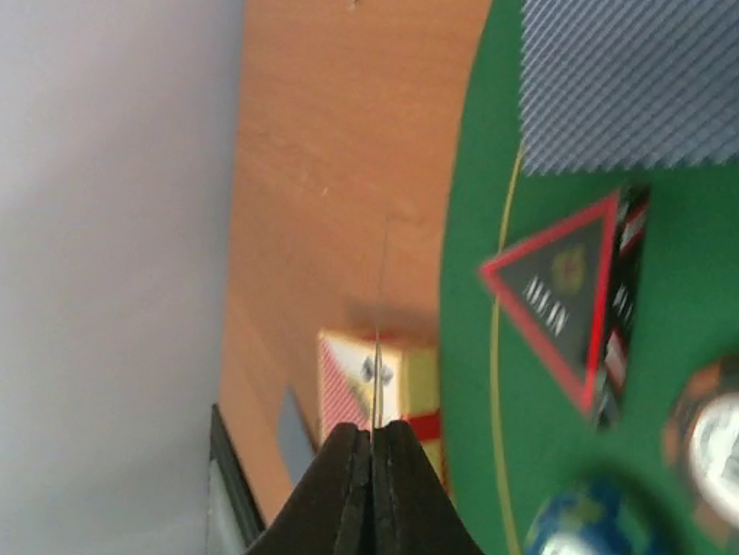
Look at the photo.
**Question:** Would the point at (2, 214) be more than 20 centimeters from the camera in this shot? (yes/no)
**Answer:** yes

**Question:** Distance of the point at (2, 214) relative to the point at (51, 506)? Tell me briefly.
**Answer:** That's roughly 35.6 centimeters.

**Question:** Estimate how far the point at (83, 461) lies from the point at (420, 227) in the physical scene. Tell me briefly.
**Answer:** That's roughly 58.2 centimeters.

**Question:** Does the camera see the point at (51, 506) from a shorter distance than the point at (68, 266)? (yes/no)
**Answer:** no

**Question:** Depth of the point at (420, 227) from the viewer? Tell me briefly.
**Answer:** The camera is 25.2 centimeters from the point at (420, 227).

